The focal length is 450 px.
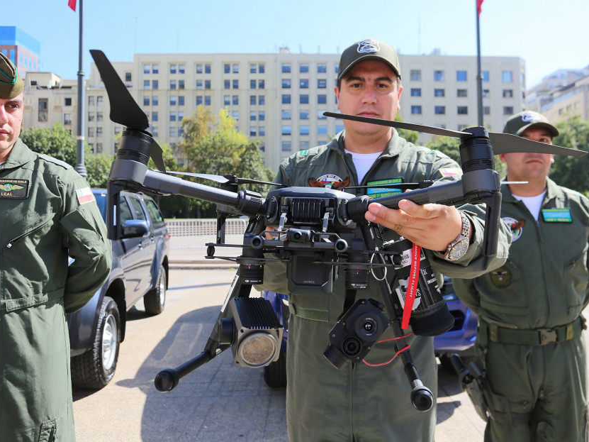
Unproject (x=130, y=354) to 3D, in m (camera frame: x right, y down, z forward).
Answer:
(-2.13, 1.73, 5.79)

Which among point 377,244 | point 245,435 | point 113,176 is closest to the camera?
point 113,176

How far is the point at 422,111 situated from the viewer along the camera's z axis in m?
72.4

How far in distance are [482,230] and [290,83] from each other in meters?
73.9

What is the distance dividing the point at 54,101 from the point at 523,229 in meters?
78.4

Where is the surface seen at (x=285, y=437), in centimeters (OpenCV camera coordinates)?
(-8, 175, 364)

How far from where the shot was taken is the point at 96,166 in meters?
46.8

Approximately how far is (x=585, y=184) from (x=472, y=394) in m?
47.2

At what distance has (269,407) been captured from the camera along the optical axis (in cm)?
420

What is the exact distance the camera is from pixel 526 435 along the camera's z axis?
2.71 metres

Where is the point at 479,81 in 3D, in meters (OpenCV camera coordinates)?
(4.88, -3.69, 11.93)

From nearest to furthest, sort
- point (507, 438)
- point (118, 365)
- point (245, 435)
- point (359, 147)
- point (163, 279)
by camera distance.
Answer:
point (359, 147)
point (507, 438)
point (245, 435)
point (118, 365)
point (163, 279)

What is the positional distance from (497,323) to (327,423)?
1530mm

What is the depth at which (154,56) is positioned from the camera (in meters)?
71.9

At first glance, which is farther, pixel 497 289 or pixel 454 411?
pixel 454 411

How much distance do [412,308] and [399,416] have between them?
2.24 feet

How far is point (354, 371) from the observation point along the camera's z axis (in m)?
1.86

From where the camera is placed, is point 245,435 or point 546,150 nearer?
point 546,150

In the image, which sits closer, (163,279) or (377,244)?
(377,244)

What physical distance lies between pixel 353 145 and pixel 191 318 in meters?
6.28

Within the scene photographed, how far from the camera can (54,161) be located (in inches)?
100

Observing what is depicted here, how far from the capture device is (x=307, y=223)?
1241 millimetres

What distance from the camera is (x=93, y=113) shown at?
224 ft
